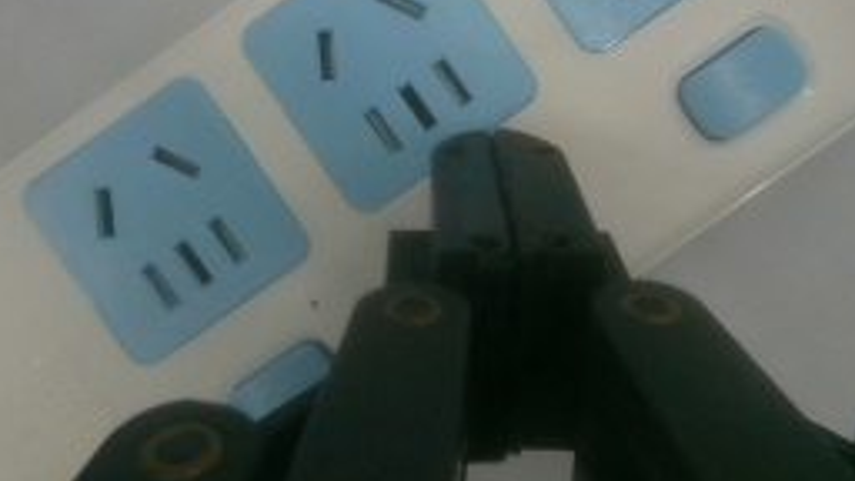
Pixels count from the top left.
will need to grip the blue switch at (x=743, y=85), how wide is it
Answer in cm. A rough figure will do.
1 cm wide.
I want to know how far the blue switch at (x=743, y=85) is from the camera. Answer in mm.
Somewhere near 108 mm.
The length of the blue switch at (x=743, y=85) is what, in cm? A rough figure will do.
close to 2 cm
